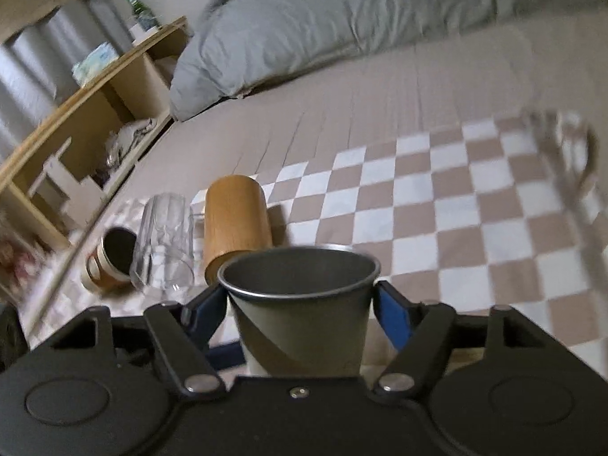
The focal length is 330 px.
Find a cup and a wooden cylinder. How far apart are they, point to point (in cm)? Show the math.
Cup: at (301, 301), depth ≈ 10.5 cm
Wooden cylinder: at (236, 227), depth ≈ 29.9 cm
Offset across the image ≈ 6.1 cm
Depth offset = 29.9 - 10.5 = 19.4 cm
Straight-line distance = √(offset across the image² + depth offset²) = √(6.1² + 19.4²) = 20.3 cm
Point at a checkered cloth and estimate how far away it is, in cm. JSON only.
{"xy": [474, 216], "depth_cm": 25.8}
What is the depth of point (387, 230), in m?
0.296
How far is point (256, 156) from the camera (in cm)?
67.9
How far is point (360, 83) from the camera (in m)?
0.721
